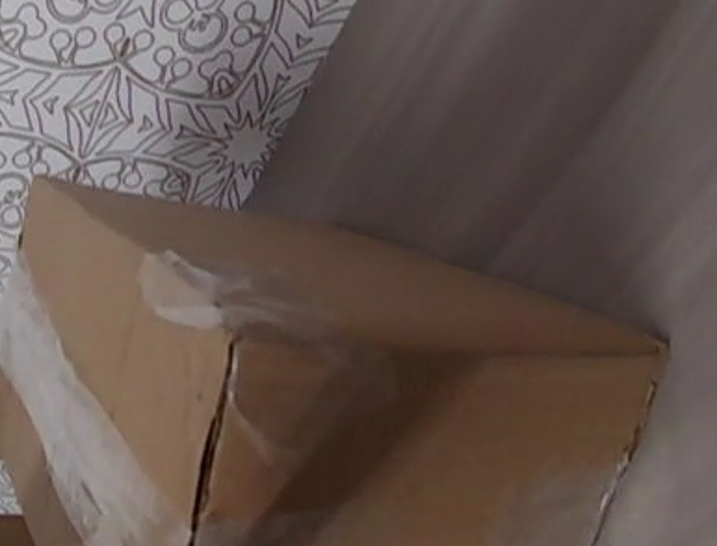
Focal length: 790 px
**Question:** Report the depth value at the box at (324, 422).
**Answer:** 16.8 centimetres

**Question:** how far away is the point at (413, 483) from the camera in this shot
**Answer:** 19.0 centimetres

**Question:** Need the closer of the point at (565, 281) and the point at (682, 220) to the camera.
**Answer:** the point at (682, 220)

**Question:** As seen in the photo, which lies farther from the camera: the point at (71, 234) or the point at (195, 441)?
**Answer:** the point at (71, 234)

**Question:** Work out whether the point at (483, 270) or the point at (626, 502) is the more distant one.
**Answer:** the point at (483, 270)

